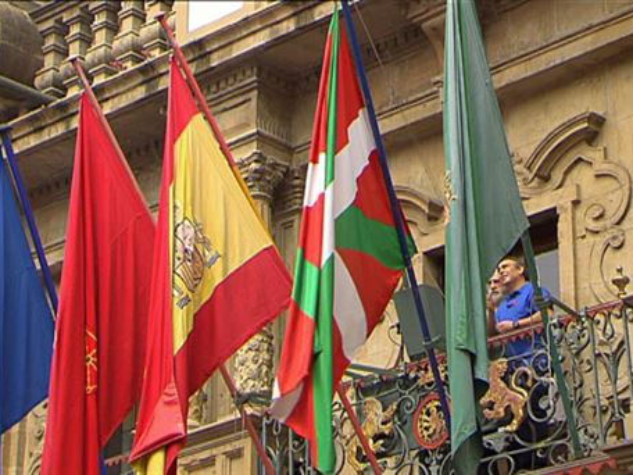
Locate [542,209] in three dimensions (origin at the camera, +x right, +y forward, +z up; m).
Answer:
(1.73, 19.07, 0.22)

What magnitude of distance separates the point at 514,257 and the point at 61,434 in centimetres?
375

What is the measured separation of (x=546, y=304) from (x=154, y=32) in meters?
6.47

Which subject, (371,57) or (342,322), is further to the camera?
(371,57)

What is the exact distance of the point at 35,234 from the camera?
20.5 metres

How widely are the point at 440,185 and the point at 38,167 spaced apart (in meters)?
4.51

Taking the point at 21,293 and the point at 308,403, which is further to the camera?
the point at 21,293

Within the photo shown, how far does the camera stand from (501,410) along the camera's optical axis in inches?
682

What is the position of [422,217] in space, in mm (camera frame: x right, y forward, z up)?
(857, 20043, 163)

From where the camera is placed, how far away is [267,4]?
68.4 feet

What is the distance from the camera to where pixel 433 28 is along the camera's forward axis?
19.9 m

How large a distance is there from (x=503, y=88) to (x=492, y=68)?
0.63ft

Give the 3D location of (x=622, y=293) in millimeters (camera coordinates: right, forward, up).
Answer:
(2151, 17464, -395)

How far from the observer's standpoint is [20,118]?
22.7m

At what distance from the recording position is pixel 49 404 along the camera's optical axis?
62.4 feet

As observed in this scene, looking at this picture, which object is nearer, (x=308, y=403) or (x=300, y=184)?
(x=308, y=403)

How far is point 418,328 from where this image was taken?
61.1 feet

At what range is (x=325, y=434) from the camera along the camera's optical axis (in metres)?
17.0

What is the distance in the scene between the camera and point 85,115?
1965 cm

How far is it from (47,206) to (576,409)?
746 cm

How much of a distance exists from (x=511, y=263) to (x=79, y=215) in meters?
3.54
